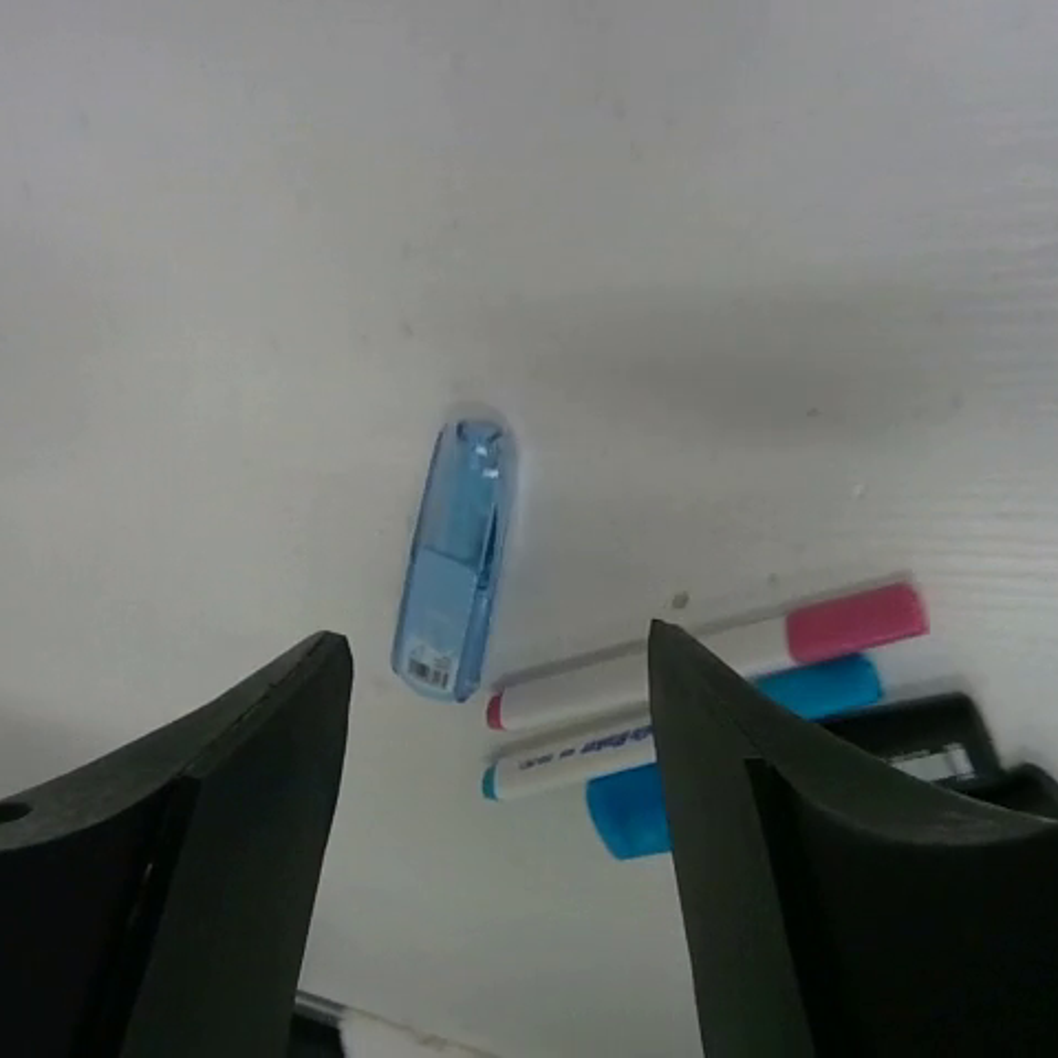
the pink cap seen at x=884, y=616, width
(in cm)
1.3 centimeters
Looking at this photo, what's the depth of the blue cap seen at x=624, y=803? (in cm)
24.2 centimeters
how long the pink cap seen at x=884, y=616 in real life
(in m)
0.031 meters
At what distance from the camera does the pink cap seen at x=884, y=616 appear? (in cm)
19.7 centimeters
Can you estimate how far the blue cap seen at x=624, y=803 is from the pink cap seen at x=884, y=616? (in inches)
3.5 inches
